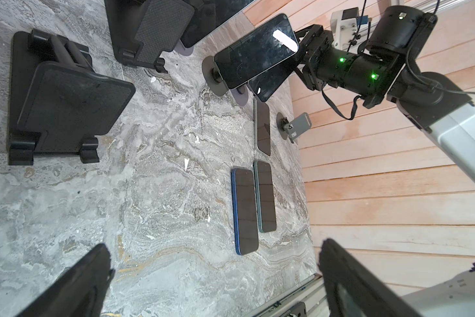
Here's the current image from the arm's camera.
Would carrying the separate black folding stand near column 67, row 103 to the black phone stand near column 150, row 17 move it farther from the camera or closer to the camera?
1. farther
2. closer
1.
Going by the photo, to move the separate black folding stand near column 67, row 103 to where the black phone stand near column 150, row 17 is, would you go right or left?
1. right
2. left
1.
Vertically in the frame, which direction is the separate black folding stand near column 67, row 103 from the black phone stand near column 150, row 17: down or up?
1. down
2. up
1.
